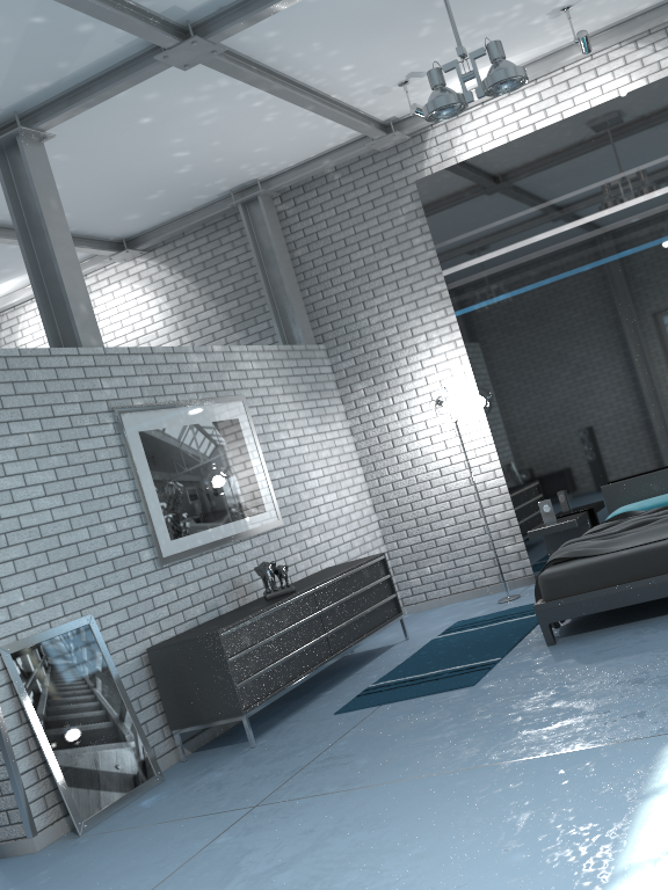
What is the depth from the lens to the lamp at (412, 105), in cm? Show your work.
Edge pixels: (405, 78), (422, 118)
True size across the view: about 31.9 cm
Size in the image = sqrt((422 - 405)^2 + (118 - 78)^2) = 43 px
Focal length: about 1030 px
Distance = focal length * true size / size in the image = 1030 * 31.9 / 43 = 764.1 cm
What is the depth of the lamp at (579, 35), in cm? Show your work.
Edge pixels: (567, 5), (589, 55)
True size across the view: about 38.3 cm
Size in the image = sqrt((589 - 567)^2 + (55 - 5)^2) = 55 px
Distance = focal length * true size / size in the image = 1030 * 38.3 / 55 = 717.3 cm
